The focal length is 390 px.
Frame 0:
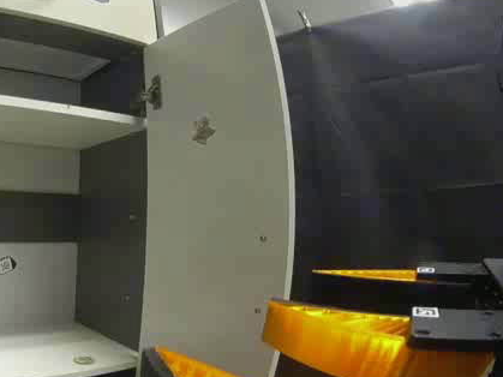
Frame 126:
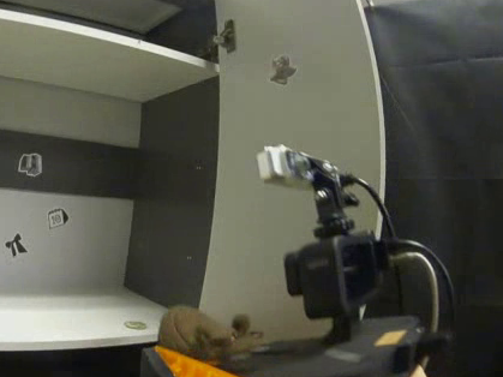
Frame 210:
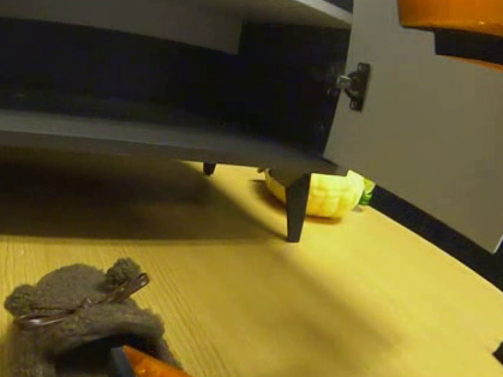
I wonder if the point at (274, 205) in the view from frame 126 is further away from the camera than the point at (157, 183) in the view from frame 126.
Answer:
no
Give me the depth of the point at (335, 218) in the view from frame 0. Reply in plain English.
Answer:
The depth at the point at (335, 218) in the view from frame 0 is 1226 mm.
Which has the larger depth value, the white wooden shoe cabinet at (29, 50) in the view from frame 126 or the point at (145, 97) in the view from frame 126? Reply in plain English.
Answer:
Looking at the white wooden shoe cabinet at (29, 50) in the view from frame 126 and the point at (145, 97) in the view from frame 126, the one further back is the point at (145, 97) in the view from frame 126.
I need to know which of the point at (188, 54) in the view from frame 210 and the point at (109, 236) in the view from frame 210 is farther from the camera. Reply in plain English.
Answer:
Between the point at (188, 54) in the view from frame 210 and the point at (109, 236) in the view from frame 210, the one lying at greater depth is the point at (188, 54) in the view from frame 210.
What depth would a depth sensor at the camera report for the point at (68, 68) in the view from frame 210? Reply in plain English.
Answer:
From where the picture was taken, the point at (68, 68) in the view from frame 210 is about 510 mm away.
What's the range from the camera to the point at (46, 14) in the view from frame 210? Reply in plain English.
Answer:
By my estimate, the point at (46, 14) in the view from frame 210 is 454 mm from the camera.
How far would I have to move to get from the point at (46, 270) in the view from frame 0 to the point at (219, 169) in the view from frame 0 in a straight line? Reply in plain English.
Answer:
The 3D distance between the point at (46, 270) in the view from frame 0 and the point at (219, 169) in the view from frame 0 comes to 496 mm.
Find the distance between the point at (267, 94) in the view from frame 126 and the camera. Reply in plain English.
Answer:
The depth of the point at (267, 94) in the view from frame 126 is 528 mm.
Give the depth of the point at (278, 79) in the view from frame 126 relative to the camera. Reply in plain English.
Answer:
The z-distance from the camera to the point at (278, 79) in the view from frame 126 is 514 mm.
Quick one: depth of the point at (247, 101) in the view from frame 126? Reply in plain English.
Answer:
Along the camera's viewing axis, the point at (247, 101) in the view from frame 126 is 554 mm out.
